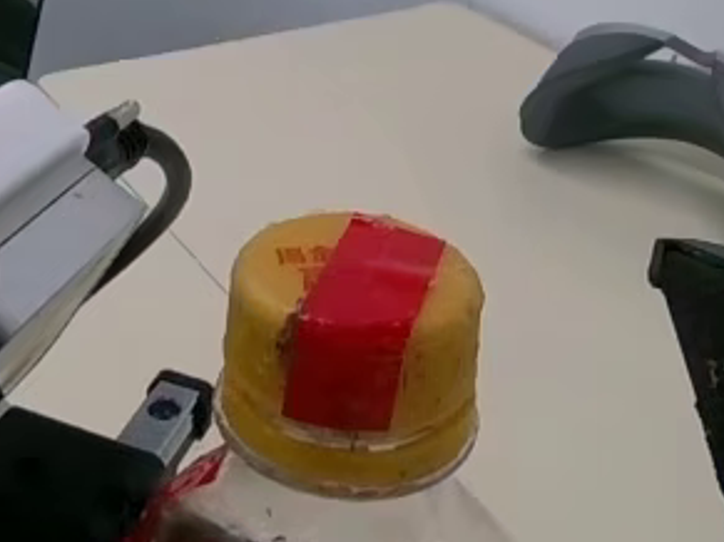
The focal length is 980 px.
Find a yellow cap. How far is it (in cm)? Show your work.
Pixel: (347, 396)
Edge pixels: (343, 492), (355, 214)
Size in the image = √((355 − 343)² + (492 − 214)²) = 278 px
True size ≈ 3.0 cm
Distance from the camera = focal length × true size ÷ size in the image = 980 × 3.0 ÷ 278 = 10.6 cm
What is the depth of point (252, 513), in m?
0.111
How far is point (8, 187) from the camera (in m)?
0.117
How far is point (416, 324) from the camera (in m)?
0.095
